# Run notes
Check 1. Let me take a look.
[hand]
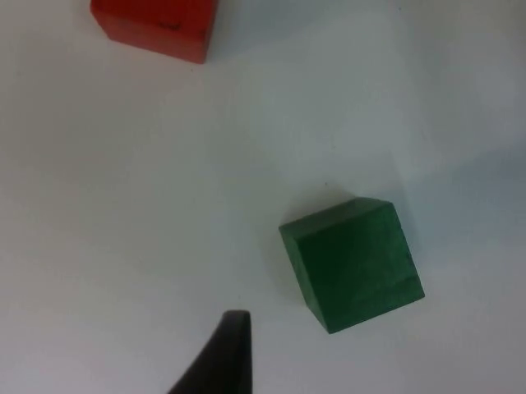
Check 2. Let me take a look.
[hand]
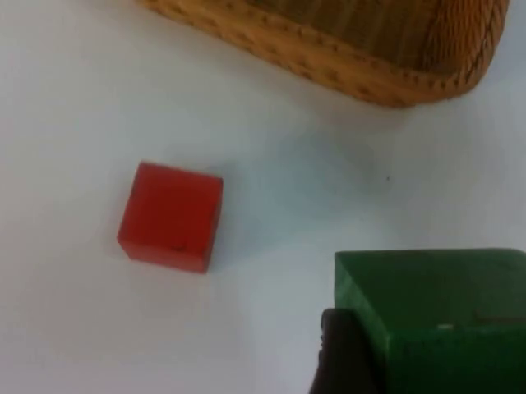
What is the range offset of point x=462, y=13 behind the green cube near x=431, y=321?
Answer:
26.5 cm
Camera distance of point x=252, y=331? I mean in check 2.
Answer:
31.6 cm
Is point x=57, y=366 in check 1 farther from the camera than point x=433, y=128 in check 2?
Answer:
No
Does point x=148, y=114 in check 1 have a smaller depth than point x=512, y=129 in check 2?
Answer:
Yes
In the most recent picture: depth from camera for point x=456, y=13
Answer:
36.9 cm
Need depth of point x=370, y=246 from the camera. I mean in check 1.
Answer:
23.5 cm
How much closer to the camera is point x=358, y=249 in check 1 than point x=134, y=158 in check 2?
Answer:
11.2 cm
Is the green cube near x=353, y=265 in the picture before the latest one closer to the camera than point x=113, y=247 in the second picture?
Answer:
Yes
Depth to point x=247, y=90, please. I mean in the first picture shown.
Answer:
27.4 cm
